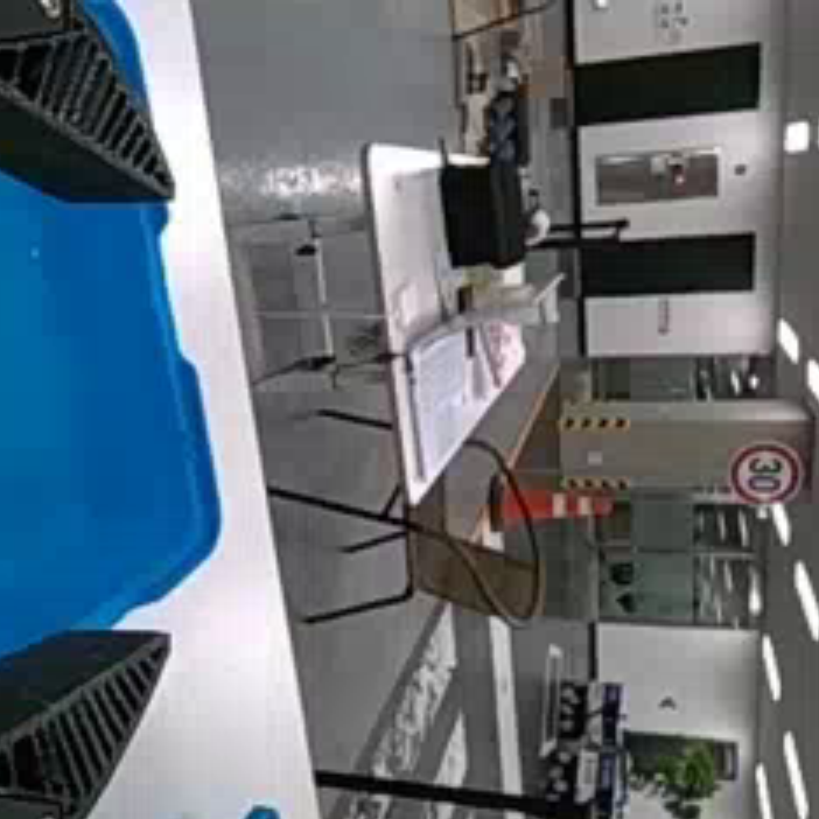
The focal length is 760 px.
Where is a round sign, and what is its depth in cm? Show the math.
Pixel: (764, 463)
Endpoints: (733, 472), (803, 472)
Size in the image = 803 - 733 = 70 px
Real size: about 43.5 cm
Distance = focal length * real size / size in the image = 760 * 43.5 / 70 = 472.3 cm
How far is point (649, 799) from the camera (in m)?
8.412
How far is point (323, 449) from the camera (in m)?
2.638
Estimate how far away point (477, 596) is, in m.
2.292
